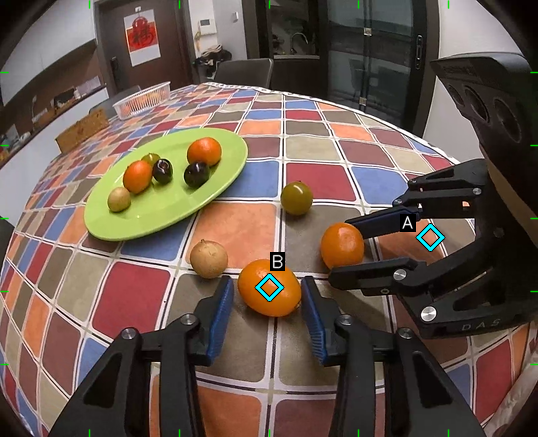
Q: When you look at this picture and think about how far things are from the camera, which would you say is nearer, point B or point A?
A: Point B is closest.
